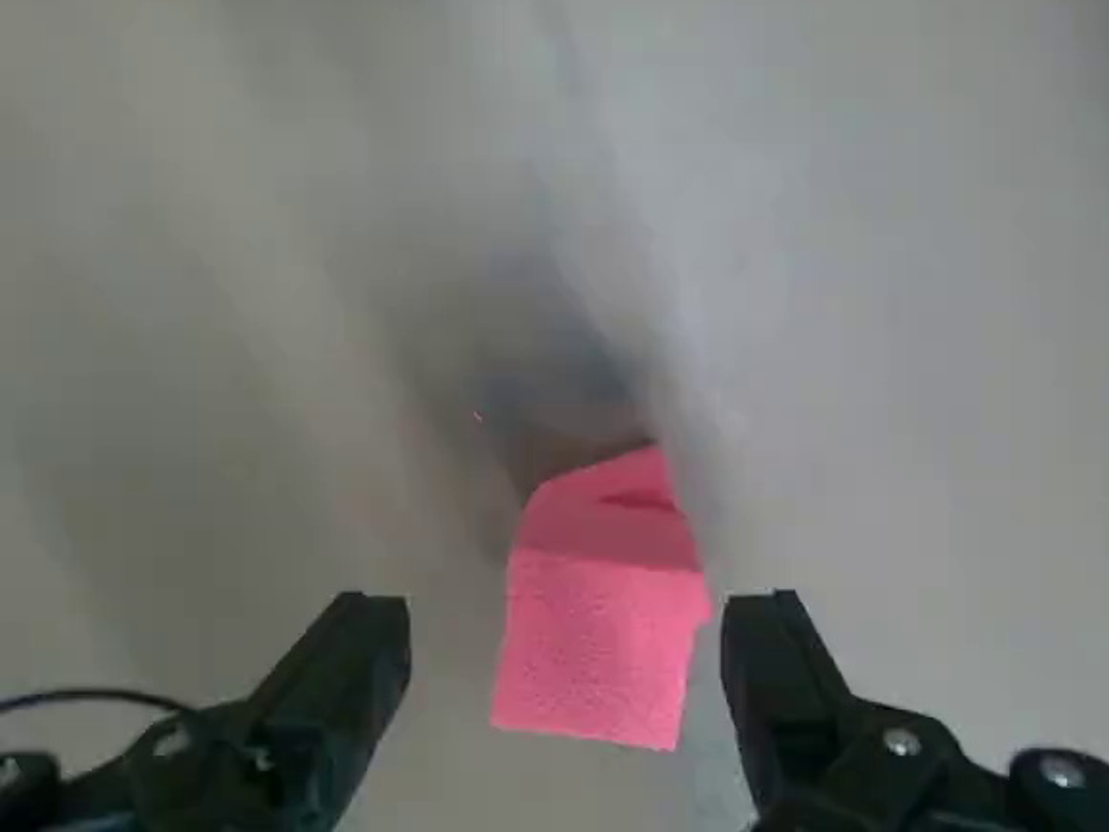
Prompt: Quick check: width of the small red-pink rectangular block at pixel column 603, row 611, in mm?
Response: 63 millimetres

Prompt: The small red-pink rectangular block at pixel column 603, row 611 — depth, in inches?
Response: 9.0 inches

